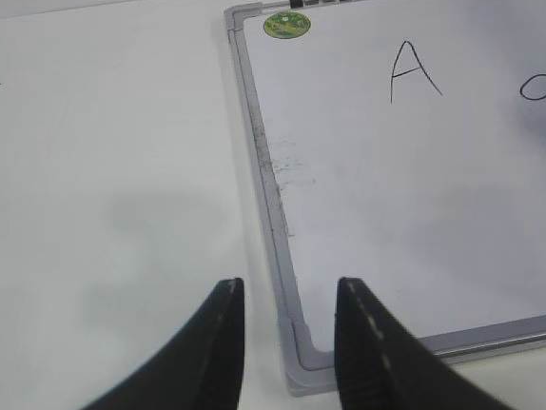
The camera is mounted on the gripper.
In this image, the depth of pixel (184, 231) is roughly 39 cm.
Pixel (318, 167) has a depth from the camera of 42 cm.
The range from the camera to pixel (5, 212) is 41 cm.
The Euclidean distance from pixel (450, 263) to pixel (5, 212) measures 37 cm.
